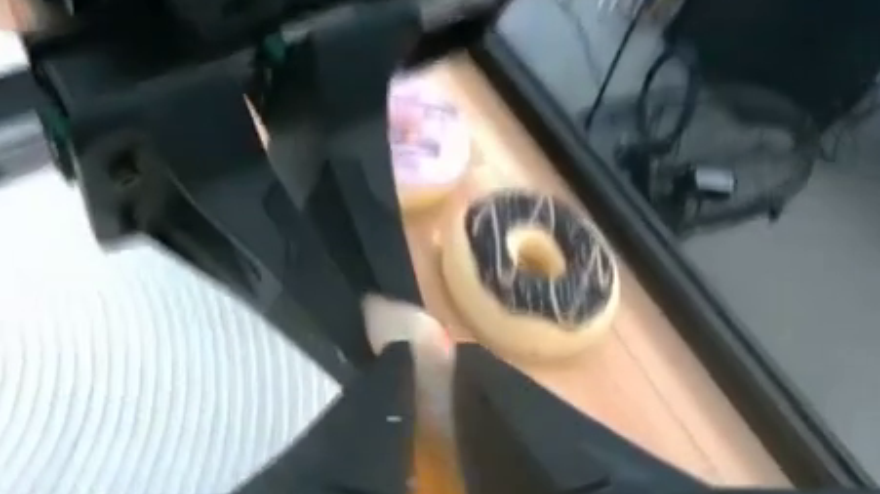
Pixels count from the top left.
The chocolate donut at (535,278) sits 26.8 centimeters from the camera.
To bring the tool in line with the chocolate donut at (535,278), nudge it right.
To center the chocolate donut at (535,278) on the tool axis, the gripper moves 5.3 centimeters right and 4.4 centimeters down.
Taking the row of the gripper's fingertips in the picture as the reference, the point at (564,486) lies below it.
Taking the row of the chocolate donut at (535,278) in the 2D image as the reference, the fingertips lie below it.
